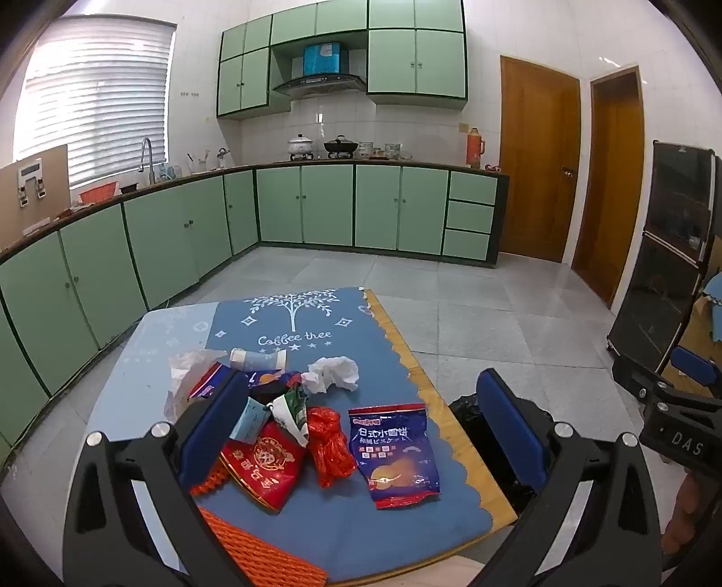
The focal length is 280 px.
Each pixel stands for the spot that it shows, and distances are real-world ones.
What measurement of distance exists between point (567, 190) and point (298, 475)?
304.2 cm

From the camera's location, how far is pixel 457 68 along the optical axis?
1.501 metres

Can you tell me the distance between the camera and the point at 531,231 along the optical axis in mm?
2362

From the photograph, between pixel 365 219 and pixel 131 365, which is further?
pixel 365 219

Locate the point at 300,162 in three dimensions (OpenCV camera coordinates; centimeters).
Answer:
(-52.4, -110.7, 207.1)

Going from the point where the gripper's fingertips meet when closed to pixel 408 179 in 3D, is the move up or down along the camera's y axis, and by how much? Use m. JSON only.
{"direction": "up", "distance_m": 0.921}

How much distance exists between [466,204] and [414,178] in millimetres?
445

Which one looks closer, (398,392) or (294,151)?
(398,392)

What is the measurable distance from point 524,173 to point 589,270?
1185 millimetres

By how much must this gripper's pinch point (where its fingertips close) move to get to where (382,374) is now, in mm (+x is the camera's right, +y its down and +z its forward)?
(29, 83, 276)

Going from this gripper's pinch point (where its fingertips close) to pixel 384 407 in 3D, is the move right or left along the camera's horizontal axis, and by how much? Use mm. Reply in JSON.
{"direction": "right", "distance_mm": 26}

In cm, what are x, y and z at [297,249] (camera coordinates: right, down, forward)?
(-59.6, -41.7, 241.9)

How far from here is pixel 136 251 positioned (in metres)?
1.181

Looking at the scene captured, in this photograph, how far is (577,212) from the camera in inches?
81.45

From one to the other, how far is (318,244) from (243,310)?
1.911m

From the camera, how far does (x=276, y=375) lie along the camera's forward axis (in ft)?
0.987

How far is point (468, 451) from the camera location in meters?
0.288

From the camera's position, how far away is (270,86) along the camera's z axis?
1.886 m

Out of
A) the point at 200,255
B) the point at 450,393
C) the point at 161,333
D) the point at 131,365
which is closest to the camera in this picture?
the point at 131,365

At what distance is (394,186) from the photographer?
6.571 ft

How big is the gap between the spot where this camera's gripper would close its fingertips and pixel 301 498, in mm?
208

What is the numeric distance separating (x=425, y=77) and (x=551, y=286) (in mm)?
1920

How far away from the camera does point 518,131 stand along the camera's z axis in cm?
195.1

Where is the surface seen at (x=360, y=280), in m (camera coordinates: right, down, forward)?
(-0.019, -0.107, 1.873)

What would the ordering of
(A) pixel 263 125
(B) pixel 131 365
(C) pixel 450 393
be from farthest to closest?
1. (A) pixel 263 125
2. (C) pixel 450 393
3. (B) pixel 131 365

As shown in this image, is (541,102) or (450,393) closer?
(450,393)

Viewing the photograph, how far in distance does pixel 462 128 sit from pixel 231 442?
8.938ft
